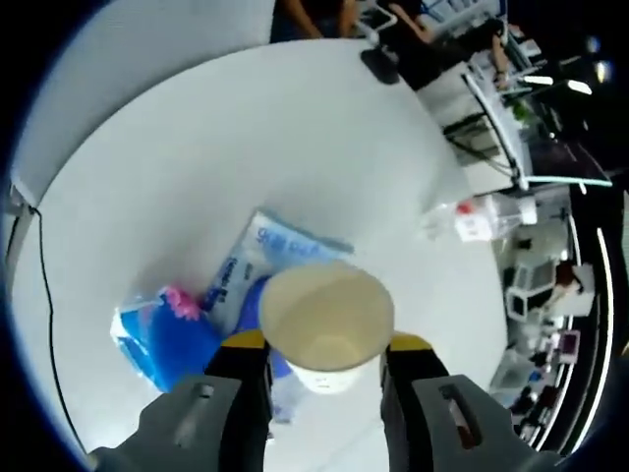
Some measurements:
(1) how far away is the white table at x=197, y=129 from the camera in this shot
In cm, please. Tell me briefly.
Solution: It's about 16.8cm away.
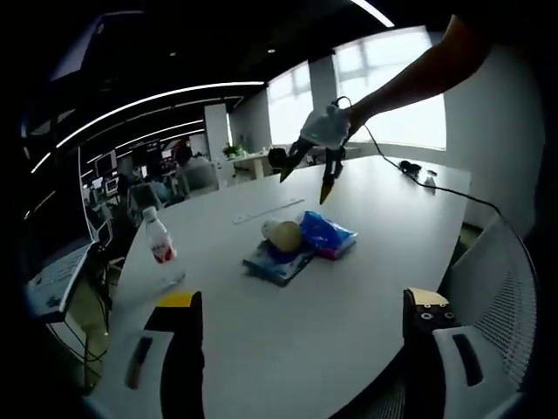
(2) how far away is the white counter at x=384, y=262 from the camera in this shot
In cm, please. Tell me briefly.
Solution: It's about 34.9cm away.
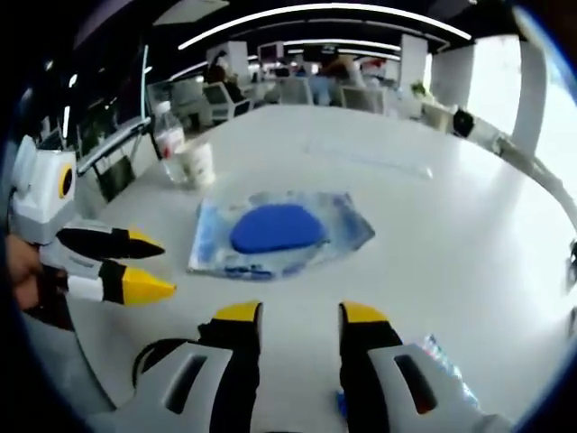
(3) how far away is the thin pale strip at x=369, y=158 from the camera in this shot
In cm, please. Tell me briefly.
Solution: It's about 38.9cm away.
